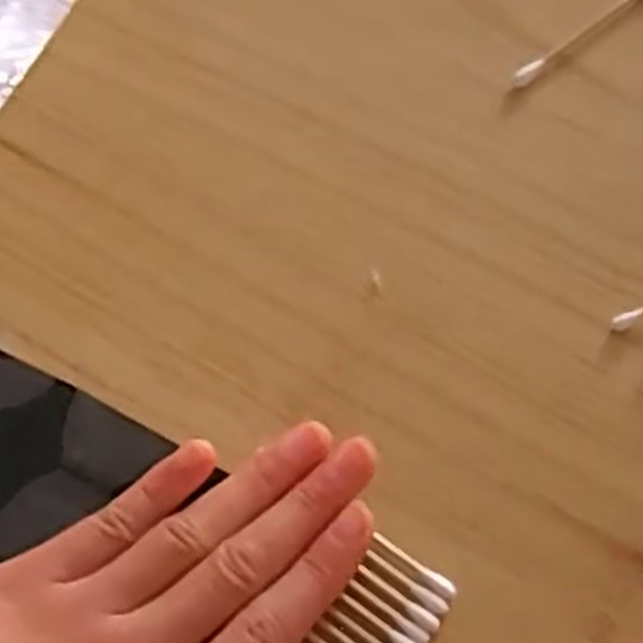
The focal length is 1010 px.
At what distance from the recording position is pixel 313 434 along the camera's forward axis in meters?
0.295

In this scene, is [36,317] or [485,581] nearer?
[485,581]

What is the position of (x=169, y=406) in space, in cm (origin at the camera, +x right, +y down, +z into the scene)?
(-4.5, 2.7, 31.7)

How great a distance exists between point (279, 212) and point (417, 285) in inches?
2.00

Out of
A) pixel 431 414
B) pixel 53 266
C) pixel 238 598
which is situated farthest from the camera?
pixel 53 266

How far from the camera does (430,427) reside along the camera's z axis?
0.303 meters

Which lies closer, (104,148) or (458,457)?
(458,457)

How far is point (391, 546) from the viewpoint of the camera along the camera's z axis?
29.0cm

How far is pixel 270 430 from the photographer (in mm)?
310

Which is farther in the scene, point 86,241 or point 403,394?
point 86,241

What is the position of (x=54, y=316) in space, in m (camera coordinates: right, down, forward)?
(-0.081, 0.000, 0.330)

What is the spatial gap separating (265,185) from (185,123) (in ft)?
0.114

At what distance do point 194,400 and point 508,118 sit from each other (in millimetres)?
138

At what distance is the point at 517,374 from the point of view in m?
0.307

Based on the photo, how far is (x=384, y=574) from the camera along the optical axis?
28.6cm

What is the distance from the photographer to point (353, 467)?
0.947 feet

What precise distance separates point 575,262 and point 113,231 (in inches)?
5.79

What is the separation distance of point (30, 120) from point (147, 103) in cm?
3.9

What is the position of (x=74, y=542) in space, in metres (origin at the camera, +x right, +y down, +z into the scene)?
(-0.067, 0.062, 0.285)

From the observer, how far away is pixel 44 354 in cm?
32.6

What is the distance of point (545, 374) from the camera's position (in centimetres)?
30.6

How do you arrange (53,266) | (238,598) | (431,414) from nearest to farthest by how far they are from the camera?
(238,598), (431,414), (53,266)

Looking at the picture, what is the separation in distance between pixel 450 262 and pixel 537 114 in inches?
2.41
